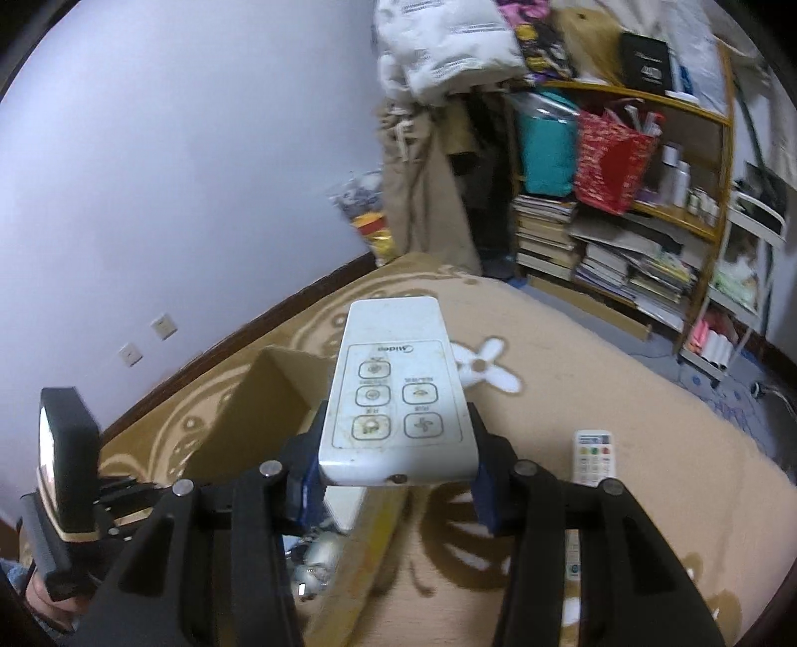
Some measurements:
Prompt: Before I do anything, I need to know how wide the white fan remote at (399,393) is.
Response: 4.9 cm

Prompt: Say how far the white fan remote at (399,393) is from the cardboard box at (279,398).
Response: The distance is about 20.9 cm.

